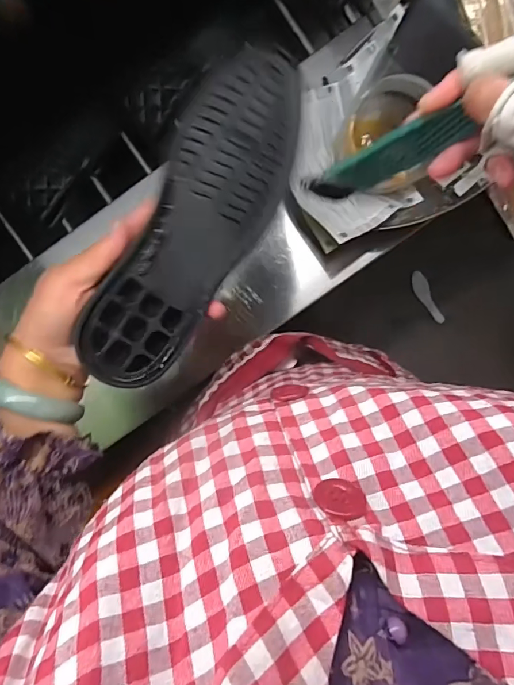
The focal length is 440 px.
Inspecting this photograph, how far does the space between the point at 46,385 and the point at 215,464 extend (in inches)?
6.12

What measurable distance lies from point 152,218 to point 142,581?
212 millimetres

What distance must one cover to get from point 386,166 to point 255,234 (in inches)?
4.07

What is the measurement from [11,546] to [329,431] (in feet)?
0.70

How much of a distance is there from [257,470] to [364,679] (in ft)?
0.29

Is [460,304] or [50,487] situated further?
[460,304]

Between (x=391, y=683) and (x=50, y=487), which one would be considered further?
(x=50, y=487)

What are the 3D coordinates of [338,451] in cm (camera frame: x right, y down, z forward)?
(4.0, 5.4, 21.5)

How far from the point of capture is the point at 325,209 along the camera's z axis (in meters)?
0.46

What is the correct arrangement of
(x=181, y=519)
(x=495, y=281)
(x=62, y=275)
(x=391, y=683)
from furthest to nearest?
(x=495, y=281), (x=62, y=275), (x=181, y=519), (x=391, y=683)

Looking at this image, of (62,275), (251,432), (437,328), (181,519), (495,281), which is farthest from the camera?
(437,328)

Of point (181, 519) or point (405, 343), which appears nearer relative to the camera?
point (181, 519)

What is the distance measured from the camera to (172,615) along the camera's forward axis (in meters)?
0.17

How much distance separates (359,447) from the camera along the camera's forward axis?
214 millimetres

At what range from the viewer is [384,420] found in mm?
223

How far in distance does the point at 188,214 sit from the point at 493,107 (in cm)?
18.5

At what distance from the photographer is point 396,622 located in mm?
166

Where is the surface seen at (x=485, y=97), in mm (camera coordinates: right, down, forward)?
(104, -111, 198)

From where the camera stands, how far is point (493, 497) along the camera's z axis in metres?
0.19

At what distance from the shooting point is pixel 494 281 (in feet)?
3.69

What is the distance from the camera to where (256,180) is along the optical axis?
1.039ft

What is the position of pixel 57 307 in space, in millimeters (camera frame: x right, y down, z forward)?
(-129, -23, 281)

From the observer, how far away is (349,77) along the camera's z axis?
1.559ft
